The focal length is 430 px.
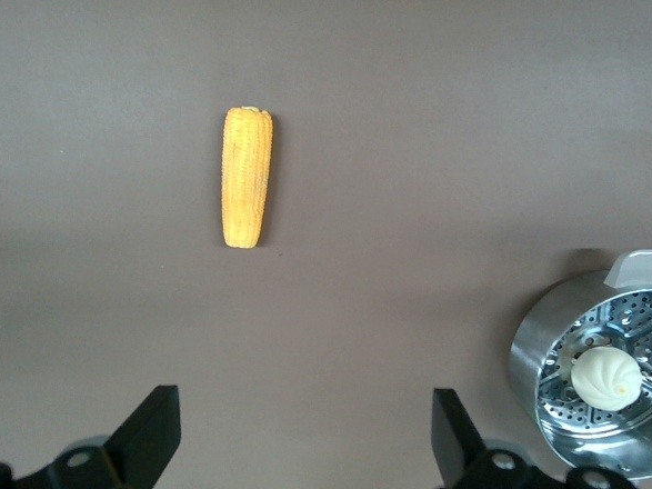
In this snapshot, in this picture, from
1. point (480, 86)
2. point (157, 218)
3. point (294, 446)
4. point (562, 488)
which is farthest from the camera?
point (294, 446)

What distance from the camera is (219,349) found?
55.3 centimetres

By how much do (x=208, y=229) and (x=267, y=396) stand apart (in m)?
0.231

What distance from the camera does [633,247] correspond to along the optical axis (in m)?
0.516

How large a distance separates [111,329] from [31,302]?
10.2 cm

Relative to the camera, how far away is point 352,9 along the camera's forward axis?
463 mm

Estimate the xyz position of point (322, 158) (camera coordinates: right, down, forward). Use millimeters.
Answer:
(-4, -100, 499)

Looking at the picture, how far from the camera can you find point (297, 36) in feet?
1.541

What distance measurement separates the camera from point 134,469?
0.118 meters

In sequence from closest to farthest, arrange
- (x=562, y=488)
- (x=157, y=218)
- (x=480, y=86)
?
(x=562, y=488)
(x=480, y=86)
(x=157, y=218)

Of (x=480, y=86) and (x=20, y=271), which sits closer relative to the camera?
(x=480, y=86)

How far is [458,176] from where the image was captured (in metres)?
0.501

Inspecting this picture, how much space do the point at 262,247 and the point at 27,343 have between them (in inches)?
12.99

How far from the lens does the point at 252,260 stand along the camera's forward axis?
1.729 feet

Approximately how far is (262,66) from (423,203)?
0.792 ft

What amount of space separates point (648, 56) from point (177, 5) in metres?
0.526

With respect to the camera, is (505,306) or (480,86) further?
(505,306)

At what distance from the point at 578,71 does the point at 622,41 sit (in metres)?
0.057

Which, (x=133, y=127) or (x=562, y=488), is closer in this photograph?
(x=562, y=488)

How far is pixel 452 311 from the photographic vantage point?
0.538 m

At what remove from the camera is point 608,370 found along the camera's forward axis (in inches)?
19.70

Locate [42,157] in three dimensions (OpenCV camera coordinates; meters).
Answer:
(-0.328, -0.101, 0.502)

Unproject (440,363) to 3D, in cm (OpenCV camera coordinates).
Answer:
(14.9, 15.5, 55.4)
